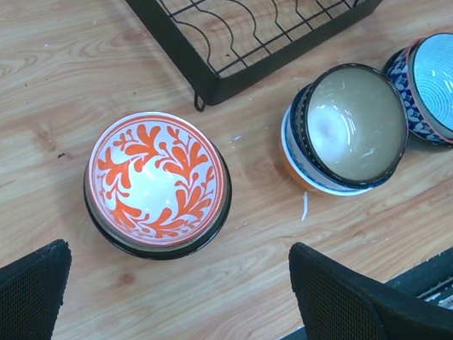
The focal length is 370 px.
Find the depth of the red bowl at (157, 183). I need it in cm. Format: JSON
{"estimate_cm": 34.9}
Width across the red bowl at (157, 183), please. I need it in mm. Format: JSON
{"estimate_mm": 123}
